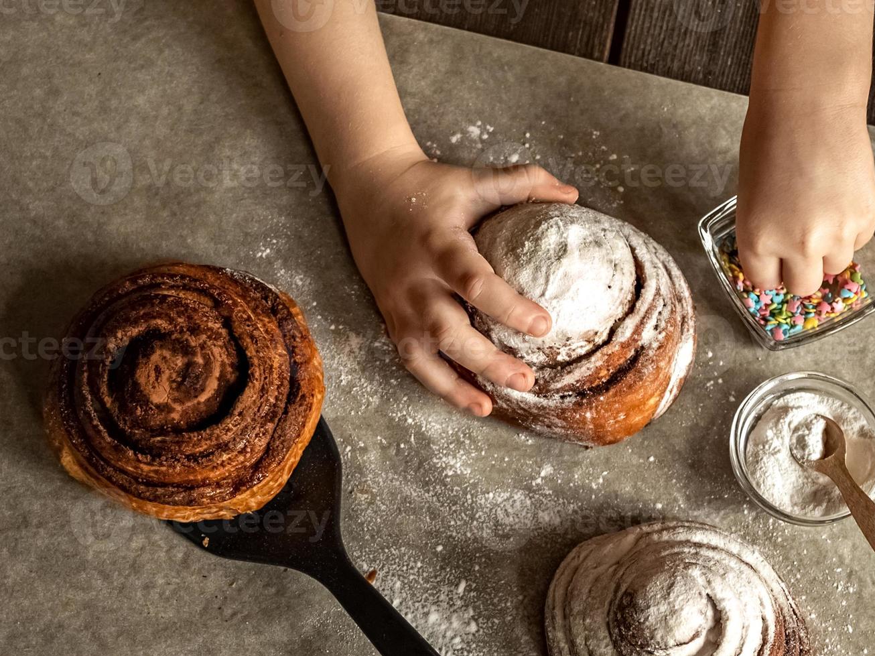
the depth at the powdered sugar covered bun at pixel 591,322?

Approx. 47.5 centimetres

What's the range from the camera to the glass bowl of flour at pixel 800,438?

Approx. 52.3 centimetres

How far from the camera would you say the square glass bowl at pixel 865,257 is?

Approx. 53.1 centimetres

